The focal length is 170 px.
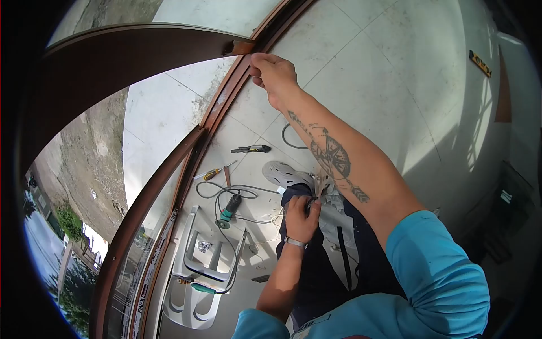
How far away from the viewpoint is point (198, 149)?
2.357 feet

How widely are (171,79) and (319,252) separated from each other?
2.969 feet

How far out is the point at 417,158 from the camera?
0.761 m

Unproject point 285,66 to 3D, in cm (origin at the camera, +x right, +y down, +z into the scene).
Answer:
(-0.3, -17.1, 26.2)

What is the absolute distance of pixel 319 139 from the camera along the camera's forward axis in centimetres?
23.9

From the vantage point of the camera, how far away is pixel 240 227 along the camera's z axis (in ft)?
3.759

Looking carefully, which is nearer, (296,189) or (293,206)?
(293,206)

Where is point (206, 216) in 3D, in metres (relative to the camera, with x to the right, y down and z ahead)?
(-0.567, 0.353, 1.107)

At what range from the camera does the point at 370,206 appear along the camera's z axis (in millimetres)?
208

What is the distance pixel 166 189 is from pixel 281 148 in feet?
2.715

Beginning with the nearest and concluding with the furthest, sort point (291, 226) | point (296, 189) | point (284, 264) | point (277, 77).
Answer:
point (277, 77) → point (284, 264) → point (291, 226) → point (296, 189)

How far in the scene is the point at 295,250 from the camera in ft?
1.165

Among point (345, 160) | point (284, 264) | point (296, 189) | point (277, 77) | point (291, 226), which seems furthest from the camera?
point (296, 189)

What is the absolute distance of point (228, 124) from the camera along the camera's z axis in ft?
2.245

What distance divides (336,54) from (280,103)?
415mm

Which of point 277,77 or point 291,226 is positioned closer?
point 277,77

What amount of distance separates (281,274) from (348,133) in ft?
1.038

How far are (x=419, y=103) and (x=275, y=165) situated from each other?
72.6 cm

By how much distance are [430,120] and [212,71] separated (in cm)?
99.8

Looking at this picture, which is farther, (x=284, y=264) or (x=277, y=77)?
(x=284, y=264)

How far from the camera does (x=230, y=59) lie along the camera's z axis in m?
0.521

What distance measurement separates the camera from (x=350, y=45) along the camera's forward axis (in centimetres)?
47.9

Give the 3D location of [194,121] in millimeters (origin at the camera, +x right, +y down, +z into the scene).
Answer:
(-406, -199, 669)
